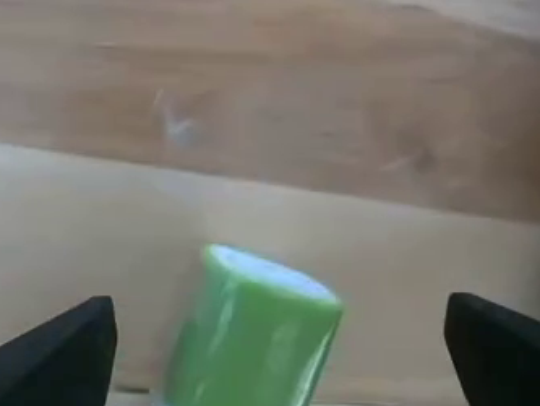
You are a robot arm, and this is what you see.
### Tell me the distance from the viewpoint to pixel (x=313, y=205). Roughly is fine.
13 cm

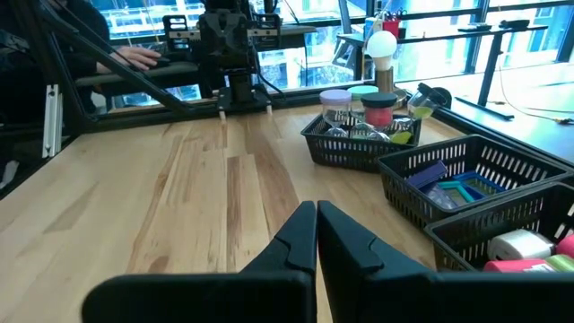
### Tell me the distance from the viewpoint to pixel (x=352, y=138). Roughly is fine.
39 cm

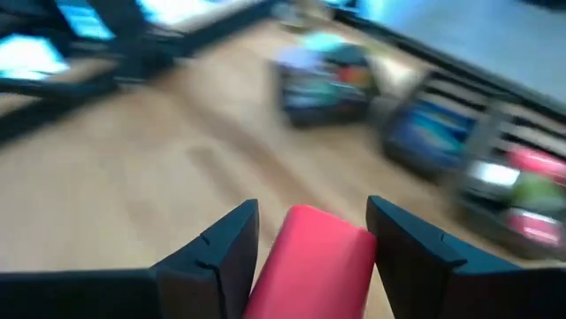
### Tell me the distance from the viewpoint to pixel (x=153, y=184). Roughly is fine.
39 cm

